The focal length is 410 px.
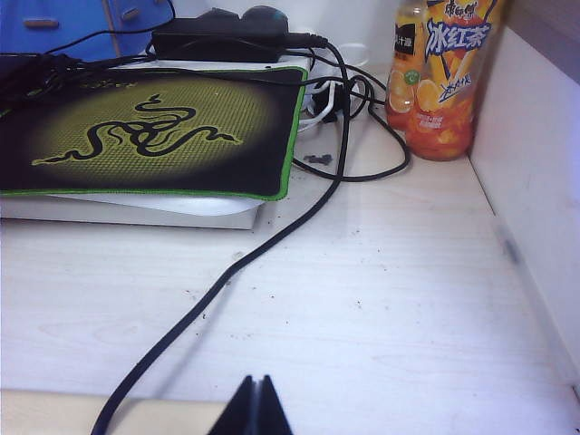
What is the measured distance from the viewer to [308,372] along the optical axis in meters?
0.24

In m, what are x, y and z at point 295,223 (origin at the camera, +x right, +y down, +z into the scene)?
(0.001, 0.006, 0.351)

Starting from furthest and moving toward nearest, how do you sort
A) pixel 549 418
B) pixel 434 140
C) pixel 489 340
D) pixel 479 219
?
pixel 434 140 → pixel 479 219 → pixel 489 340 → pixel 549 418

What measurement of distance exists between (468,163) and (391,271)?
0.601 ft

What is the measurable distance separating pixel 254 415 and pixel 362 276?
0.751 feet

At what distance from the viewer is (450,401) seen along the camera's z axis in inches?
9.03

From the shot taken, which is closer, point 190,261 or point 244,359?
point 244,359

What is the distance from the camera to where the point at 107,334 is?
26.9 centimetres

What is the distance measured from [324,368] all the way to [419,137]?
0.893 feet

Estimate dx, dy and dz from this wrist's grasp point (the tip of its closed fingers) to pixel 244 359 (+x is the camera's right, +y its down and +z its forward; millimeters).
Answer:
(-22, 50, 157)

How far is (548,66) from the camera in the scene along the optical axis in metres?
0.28

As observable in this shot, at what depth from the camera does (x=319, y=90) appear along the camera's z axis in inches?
18.51

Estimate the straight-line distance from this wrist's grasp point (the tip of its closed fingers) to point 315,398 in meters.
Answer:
0.15

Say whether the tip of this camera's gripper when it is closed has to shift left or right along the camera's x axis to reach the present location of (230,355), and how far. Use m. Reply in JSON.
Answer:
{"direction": "left", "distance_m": 0.031}

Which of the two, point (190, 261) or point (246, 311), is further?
point (190, 261)

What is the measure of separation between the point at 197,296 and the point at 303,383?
99 millimetres

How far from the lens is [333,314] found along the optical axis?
278mm

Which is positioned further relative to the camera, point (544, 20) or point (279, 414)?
point (544, 20)

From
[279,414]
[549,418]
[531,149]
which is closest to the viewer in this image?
[279,414]

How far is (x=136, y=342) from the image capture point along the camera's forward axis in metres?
0.26

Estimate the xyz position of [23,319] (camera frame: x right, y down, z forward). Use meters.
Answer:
(-0.184, 0.070, 0.280)

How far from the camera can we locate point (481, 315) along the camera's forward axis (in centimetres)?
27.4

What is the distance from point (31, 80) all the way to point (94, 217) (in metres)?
0.21

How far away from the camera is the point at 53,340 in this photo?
0.27 meters

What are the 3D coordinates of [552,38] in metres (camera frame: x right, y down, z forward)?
(0.173, -0.119, 0.277)

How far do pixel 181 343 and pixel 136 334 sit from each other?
31 mm

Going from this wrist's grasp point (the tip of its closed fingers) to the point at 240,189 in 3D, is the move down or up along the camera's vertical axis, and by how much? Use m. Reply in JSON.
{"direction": "up", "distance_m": 0.055}
